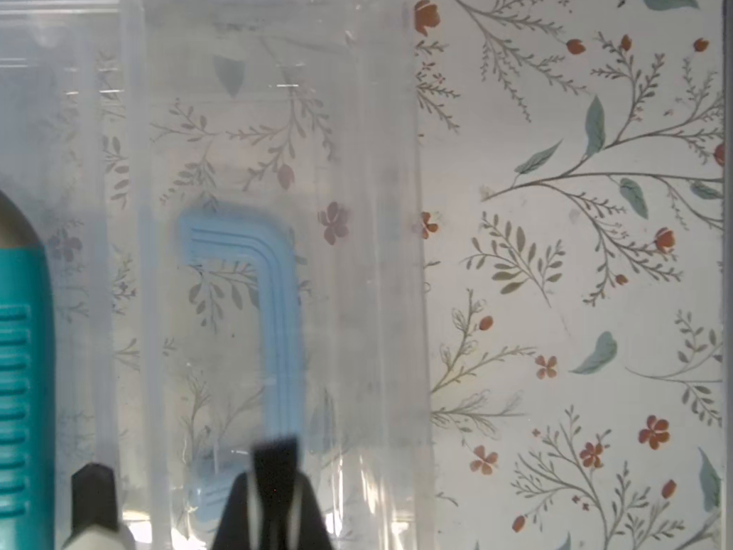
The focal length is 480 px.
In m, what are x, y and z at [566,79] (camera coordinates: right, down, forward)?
(0.098, -0.095, 0.260)

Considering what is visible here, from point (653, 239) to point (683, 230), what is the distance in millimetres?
18

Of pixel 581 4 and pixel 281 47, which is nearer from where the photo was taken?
pixel 281 47

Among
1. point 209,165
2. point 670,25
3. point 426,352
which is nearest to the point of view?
point 209,165

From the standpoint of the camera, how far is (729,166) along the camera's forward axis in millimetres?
290

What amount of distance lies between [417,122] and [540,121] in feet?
0.211

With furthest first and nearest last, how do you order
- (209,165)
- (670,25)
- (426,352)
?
(670,25) → (426,352) → (209,165)

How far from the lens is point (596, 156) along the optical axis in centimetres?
26.8

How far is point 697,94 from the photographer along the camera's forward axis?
0.922 ft

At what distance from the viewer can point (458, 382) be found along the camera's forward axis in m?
0.258

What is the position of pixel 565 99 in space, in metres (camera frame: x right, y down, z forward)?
(0.098, -0.085, 0.261)

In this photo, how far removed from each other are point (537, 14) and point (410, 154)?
9.4 cm

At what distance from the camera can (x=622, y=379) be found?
0.283 m

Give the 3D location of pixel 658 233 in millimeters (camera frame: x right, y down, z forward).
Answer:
(147, -22, 282)

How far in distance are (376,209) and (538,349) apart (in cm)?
10.8

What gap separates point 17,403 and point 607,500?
0.286 m

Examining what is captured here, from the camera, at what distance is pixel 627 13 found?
0.266m

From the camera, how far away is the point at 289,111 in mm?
222

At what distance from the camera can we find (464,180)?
0.820 feet

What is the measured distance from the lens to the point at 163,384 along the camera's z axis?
0.217 meters

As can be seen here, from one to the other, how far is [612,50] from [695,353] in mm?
154

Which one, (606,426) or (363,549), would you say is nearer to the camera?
(363,549)

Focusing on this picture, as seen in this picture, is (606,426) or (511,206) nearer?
(511,206)
